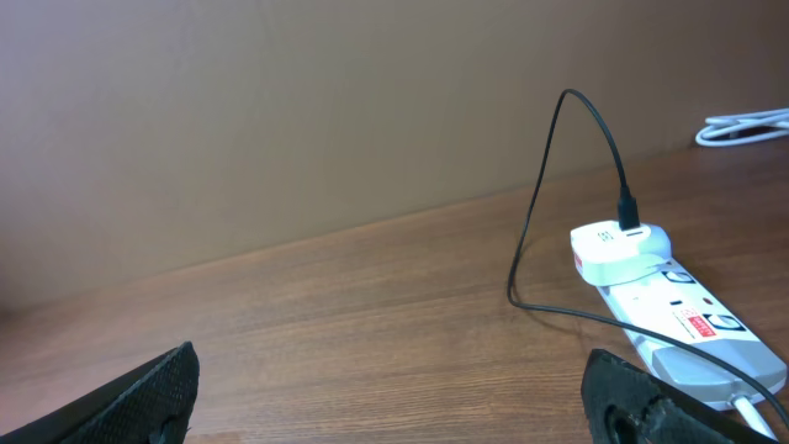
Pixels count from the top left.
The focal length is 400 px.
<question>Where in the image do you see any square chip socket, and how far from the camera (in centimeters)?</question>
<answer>not in the image</answer>
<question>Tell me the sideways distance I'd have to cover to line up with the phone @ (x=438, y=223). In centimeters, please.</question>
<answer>phone not visible</answer>
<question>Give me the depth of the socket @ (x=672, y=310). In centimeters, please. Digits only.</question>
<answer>28.2</answer>
